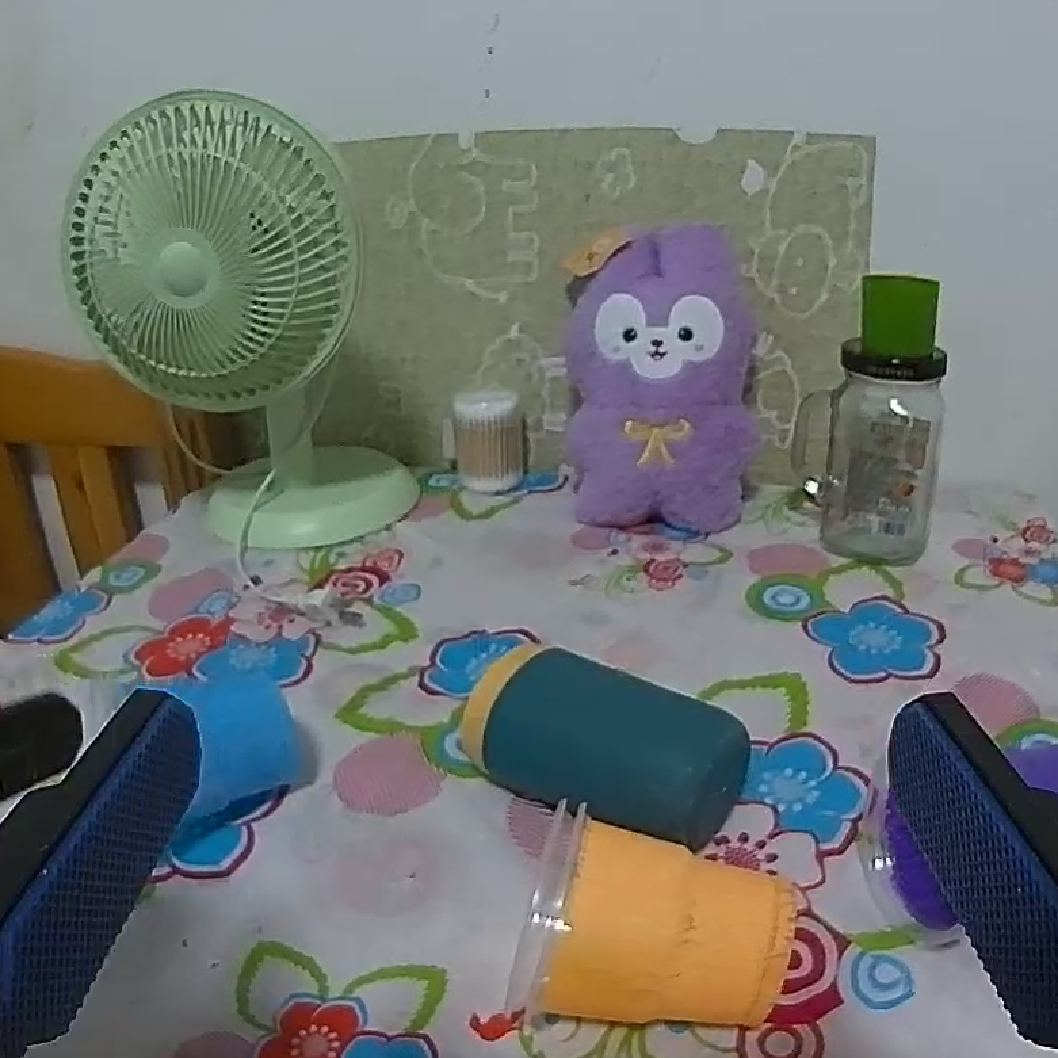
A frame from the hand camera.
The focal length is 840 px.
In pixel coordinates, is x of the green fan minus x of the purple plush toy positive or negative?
negative

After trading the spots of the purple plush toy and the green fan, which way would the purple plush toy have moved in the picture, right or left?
left

